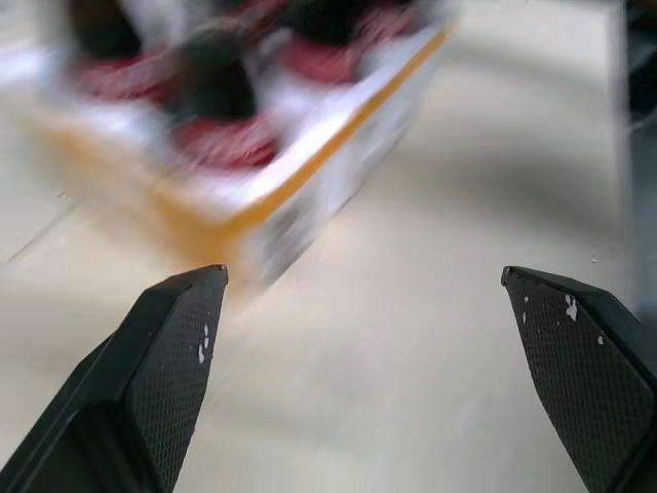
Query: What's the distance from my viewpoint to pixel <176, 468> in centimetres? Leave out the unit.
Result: 6.9
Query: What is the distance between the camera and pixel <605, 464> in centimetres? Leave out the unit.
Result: 6.5
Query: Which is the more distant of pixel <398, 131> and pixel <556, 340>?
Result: pixel <398, 131>
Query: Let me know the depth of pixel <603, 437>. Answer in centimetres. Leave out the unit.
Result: 6.6
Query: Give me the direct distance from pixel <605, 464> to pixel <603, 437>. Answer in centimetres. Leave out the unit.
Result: 0.4
